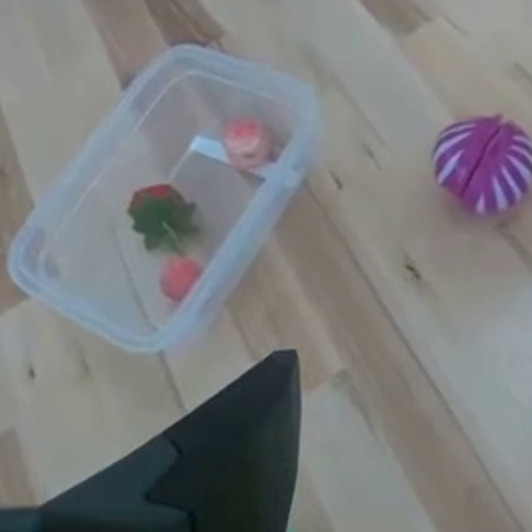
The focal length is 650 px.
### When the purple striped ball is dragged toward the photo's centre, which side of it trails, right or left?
right

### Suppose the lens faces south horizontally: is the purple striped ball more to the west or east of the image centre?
west

